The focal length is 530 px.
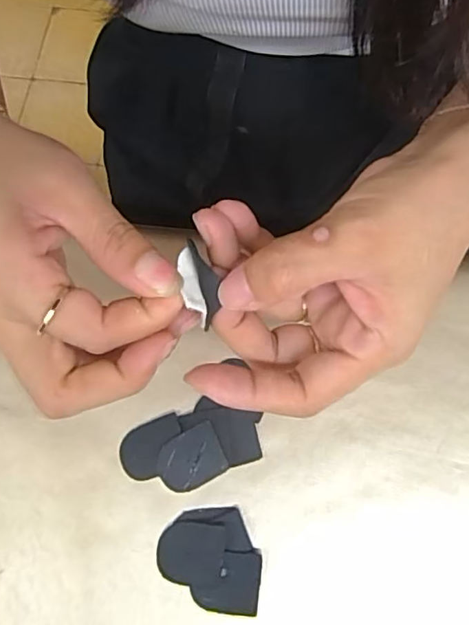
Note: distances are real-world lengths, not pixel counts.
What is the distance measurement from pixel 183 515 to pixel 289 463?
0.194ft

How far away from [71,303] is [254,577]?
6.62 inches

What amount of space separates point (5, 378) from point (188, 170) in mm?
198

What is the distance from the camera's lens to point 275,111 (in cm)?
37.6

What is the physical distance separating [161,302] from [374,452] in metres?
0.15

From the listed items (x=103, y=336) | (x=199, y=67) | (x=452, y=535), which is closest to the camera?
(x=103, y=336)

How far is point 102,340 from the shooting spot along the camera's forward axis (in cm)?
19.4

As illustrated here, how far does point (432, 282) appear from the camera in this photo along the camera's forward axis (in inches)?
7.56

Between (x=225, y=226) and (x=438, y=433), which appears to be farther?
(x=438, y=433)

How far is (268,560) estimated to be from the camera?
0.924ft

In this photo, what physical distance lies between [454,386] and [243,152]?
8.84 inches

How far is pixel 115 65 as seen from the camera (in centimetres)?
44.4

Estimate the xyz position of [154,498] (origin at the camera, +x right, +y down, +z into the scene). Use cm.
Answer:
(-4.0, 9.1, 28.7)

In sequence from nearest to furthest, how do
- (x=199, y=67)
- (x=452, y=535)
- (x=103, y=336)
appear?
1. (x=103, y=336)
2. (x=452, y=535)
3. (x=199, y=67)

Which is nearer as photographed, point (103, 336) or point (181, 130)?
point (103, 336)

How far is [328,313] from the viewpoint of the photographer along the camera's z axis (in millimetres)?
209

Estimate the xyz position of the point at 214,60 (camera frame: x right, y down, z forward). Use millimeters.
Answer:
(-13, -185, 369)

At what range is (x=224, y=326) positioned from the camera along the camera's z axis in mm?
206

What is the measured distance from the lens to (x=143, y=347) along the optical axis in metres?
0.20

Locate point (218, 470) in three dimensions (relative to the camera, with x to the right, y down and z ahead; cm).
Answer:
(-0.7, 7.7, 28.4)

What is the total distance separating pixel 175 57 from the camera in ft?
1.28

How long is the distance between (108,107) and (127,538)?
13.51 inches

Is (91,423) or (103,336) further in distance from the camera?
(91,423)
